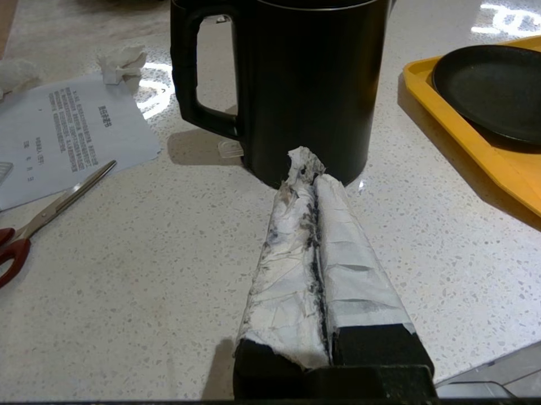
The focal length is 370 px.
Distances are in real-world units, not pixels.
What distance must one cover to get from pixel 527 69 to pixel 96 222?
1.839 feet

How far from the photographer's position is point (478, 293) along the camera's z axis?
0.299m

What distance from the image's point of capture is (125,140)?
433 mm

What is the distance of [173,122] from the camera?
1.488 feet

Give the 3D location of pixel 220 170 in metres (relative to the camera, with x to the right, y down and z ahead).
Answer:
(-0.055, -0.034, 0.398)

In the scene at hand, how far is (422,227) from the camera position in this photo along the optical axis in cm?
34.3

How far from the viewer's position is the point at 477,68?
48.5cm

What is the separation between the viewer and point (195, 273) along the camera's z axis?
319 mm

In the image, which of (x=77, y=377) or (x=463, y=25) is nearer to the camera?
(x=77, y=377)

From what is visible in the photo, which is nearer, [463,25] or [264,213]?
[264,213]

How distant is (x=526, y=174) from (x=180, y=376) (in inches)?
15.28

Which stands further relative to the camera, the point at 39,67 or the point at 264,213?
the point at 39,67

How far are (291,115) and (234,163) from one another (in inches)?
4.62

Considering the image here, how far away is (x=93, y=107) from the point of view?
47.4cm

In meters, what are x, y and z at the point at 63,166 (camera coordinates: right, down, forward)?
(-0.229, -0.040, 0.408)

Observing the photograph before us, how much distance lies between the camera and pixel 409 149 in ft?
1.348

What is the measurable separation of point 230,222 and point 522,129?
34.9 centimetres

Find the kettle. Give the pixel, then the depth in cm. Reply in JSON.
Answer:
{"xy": [304, 85], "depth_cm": 28.2}
